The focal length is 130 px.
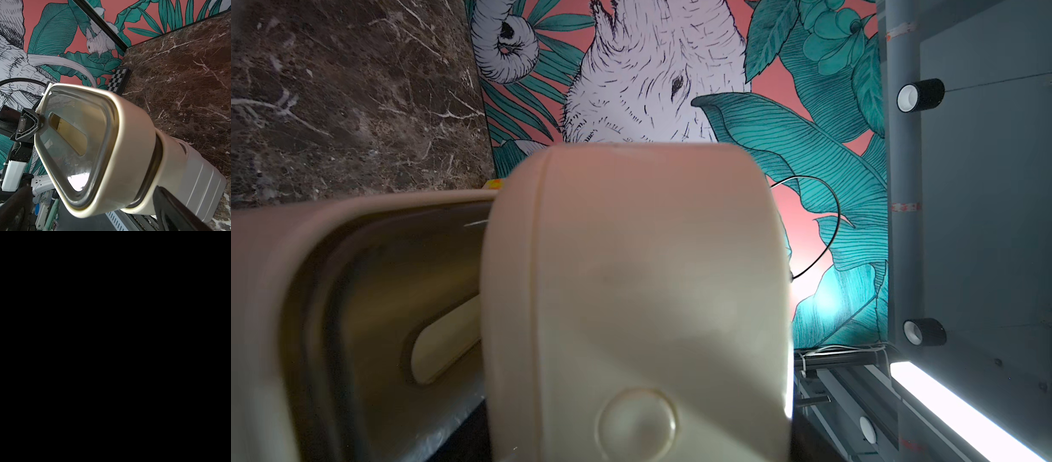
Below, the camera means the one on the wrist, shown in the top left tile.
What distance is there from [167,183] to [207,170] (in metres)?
0.142

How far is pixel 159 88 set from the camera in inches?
24.15

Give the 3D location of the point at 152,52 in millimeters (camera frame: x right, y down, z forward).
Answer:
(180, -305, 736)

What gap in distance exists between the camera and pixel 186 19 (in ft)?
2.103

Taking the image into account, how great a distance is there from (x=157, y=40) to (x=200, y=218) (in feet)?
2.371

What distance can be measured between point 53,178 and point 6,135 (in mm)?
232

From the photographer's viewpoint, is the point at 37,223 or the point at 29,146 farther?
the point at 37,223

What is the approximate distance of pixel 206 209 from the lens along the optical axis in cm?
31.5

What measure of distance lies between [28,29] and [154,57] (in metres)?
0.648

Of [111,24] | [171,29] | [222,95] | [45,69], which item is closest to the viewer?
[222,95]

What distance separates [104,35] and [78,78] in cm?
31.8

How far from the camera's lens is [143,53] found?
2.552ft

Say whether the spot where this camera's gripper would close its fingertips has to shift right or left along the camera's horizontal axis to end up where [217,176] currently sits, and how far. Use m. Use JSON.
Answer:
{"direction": "right", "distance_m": 0.225}

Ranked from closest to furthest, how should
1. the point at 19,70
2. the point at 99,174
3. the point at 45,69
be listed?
1. the point at 99,174
2. the point at 19,70
3. the point at 45,69

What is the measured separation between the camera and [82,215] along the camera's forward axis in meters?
0.108

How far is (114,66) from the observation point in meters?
0.949

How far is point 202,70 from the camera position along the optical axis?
1.714 feet

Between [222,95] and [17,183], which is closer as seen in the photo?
[17,183]

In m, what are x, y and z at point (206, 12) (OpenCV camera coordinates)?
(0.340, -0.374, 0.590)

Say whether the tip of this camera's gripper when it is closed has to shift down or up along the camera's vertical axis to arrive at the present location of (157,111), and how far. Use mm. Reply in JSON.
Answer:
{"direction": "up", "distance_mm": 68}

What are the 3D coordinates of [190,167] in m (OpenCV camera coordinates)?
(0.112, 0.076, 0.224)

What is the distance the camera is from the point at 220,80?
0.472 meters

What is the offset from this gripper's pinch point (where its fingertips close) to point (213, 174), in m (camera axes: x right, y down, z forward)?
(0.204, 0.056, 0.202)

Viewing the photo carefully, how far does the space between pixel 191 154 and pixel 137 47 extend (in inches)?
30.12

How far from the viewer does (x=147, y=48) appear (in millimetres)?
777

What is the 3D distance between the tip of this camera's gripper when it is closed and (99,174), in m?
0.016

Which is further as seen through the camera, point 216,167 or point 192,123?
point 192,123
